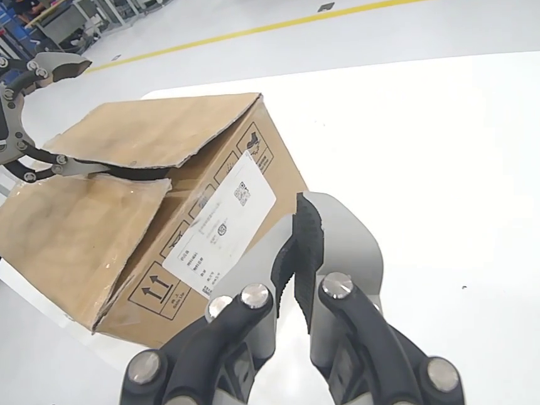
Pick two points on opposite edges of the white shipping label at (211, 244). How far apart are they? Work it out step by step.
Physical size ~ 12.6 cm
Edge pixels: (184, 282), (263, 176)
Size in pixels = sqrt((263 - 184)**2 + (282 - 176)**2) = 132 px
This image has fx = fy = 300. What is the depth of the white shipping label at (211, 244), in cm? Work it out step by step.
Depth = focal length * physical size / size in pixels = 300 * 12.6 / 132 = 28.6 cm
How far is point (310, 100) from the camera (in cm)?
54.5
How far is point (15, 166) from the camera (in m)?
0.28
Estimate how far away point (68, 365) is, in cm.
117.6
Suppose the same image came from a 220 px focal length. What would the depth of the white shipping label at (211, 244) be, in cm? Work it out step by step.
Depth = focal length * physical size / size in pixels = 220 * 12.6 / 132 = 21.0 cm
